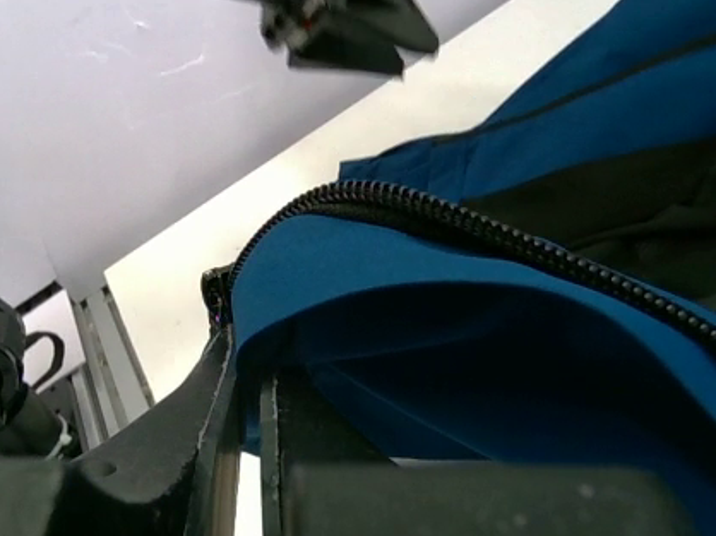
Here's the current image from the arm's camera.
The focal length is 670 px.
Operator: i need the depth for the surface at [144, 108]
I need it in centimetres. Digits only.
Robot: 75.5
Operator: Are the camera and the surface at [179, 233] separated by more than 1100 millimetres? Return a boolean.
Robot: False
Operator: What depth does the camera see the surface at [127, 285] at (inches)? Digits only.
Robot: 27.8
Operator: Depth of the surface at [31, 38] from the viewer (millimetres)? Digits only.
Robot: 676
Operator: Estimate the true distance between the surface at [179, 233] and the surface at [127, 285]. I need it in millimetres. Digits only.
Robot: 90
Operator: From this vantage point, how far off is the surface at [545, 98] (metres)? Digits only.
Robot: 0.491
